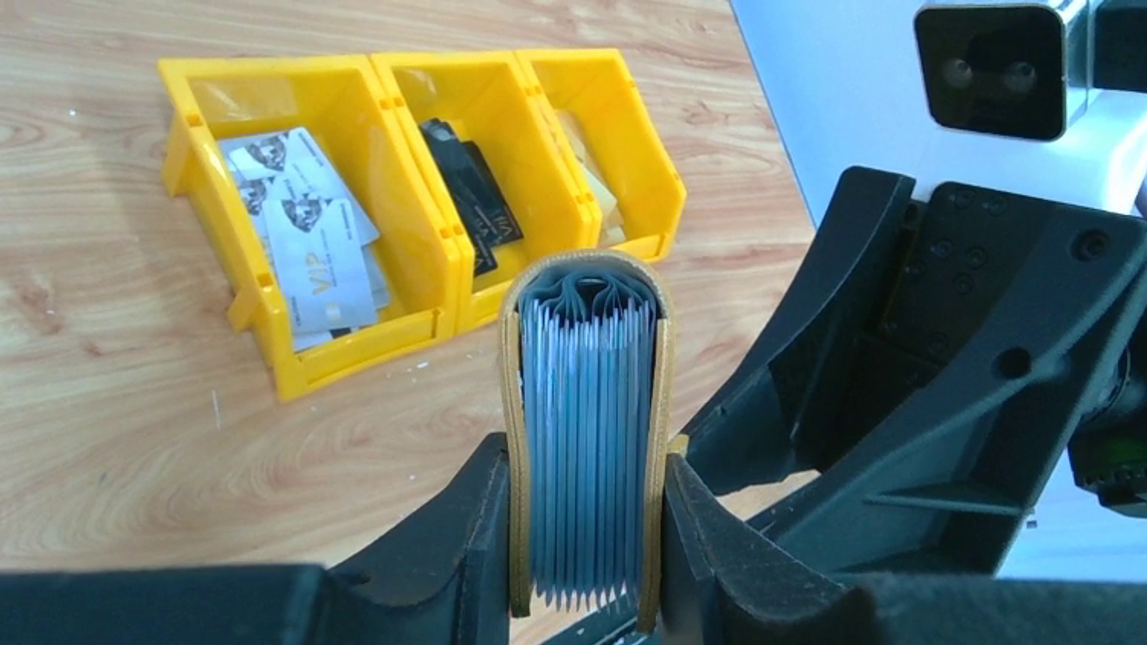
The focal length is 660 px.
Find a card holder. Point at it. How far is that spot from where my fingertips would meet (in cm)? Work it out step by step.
Where the fingertips would meet: pixel (595, 454), depth: about 14.9 cm
Card holder: pixel (581, 343), depth: about 11.7 cm
Ahead = object depth - fingertip depth = 11.7 - 14.9 = -3.2 cm
Right of the fingertips: about -0.2 cm
Down from the fingertips: about -2.4 cm
Total distance = sqrt(ahead^2 + right^2 + down^2) = sqrt((-3.2)^2 + (-0.2)^2 + (-2.4)^2) = 4.0 cm
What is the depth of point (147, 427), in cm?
35.0
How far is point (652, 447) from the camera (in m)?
0.116
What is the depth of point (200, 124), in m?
0.334
